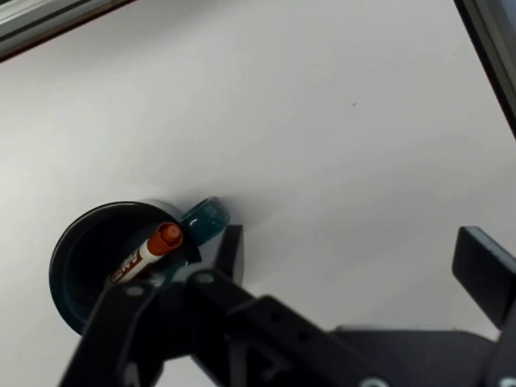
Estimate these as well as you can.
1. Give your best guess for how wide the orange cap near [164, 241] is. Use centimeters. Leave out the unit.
1.7
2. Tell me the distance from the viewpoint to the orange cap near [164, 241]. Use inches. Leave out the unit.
10.4
